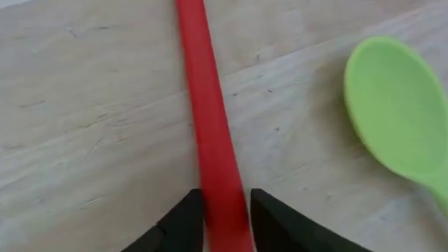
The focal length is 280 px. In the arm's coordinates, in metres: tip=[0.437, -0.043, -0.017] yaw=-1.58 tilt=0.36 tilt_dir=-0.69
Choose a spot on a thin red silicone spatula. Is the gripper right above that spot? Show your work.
Thin red silicone spatula: pixel (212, 140)
Where the gripper would land: (224, 198)
Gap right in the picture ≈ -0.008 m
Gap up in the picture ≈ 0.024 m
Picture right, in the arm's axes = (cos(yaw), sin(yaw)) = (cos(-1.58), sin(-1.58)) = (-0.009, -1.000)
Picture up, in the arm's axes = (-sin(yaw), cos(yaw)) = (1.000, -0.009)
Move = gap right × picture right + gap up × picture up = -0.008 × (-0.009, -1.000) + 0.024 × (1.000, -0.009) = (0.024, 0.008) m
Target = tip + move = (0.437, -0.043) + (0.024, 0.008) = (0.461, -0.035) m
Length of the move = √(0.024² + 0.008²) = 0.025 m
Lined up (within 0.02 m)? 0.025 ≥ 0.02, so no
